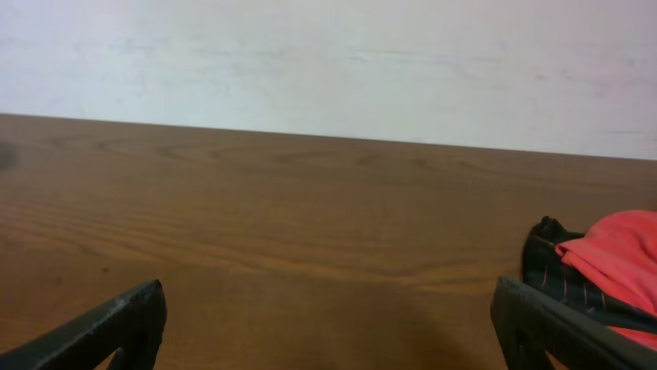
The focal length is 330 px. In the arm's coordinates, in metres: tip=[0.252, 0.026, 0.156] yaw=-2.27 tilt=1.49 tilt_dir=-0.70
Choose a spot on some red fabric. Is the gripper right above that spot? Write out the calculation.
Red fabric: pixel (612, 255)
Going straight down, the gripper lands: below the image
Gap right in the image ≈ 0.281 m
Gap up in the image ≈ 0.183 m
Image right, in the arm's axes = (cos(yaw), sin(yaw)) = (cos(-2.27), sin(-2.27)) = (-0.644, -0.765)
Image up, in the arm's axes = (-sin(yaw), cos(yaw)) = (0.765, -0.644)
Move = gap right · image right + gap up · image up = 0.281 · (-0.644, -0.765) + 0.183 · (0.765, -0.644) = (-0.041, -0.333) m
Goal = tip + move = (0.252, 0.026) + (-0.041, -0.333) = (0.211, -0.307) m
Length of the move = √((-0.041)² + (-0.333)²) = 0.336 m
Lined up (within 0.02 m)? 0.336 ≥ 0.02, so no
